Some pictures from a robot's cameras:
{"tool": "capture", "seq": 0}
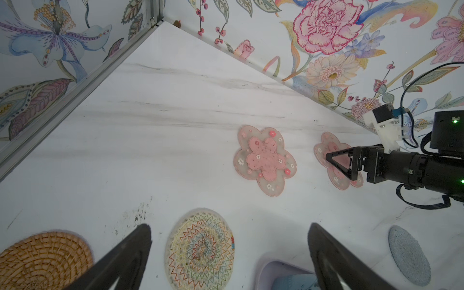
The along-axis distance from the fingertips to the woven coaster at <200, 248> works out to 3.6 inches.
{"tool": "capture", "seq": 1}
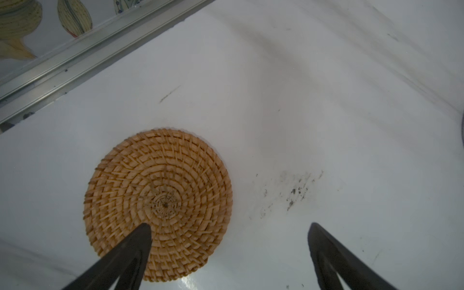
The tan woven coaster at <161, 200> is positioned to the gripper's left.
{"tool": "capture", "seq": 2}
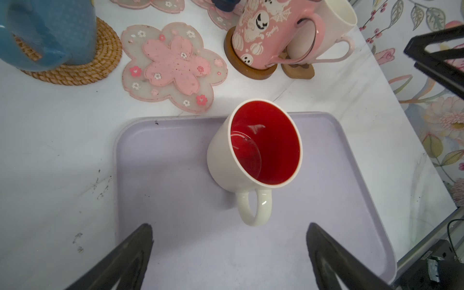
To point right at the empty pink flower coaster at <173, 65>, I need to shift 3.2 inches to the left and 2.9 inches up.
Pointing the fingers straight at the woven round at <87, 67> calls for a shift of 6.5 inches to the left and 2.9 inches up.
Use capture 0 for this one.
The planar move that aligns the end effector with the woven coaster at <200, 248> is 1.7 inches to the left and 6.3 inches down.
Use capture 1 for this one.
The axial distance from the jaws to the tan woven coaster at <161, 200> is 1.2 inches.
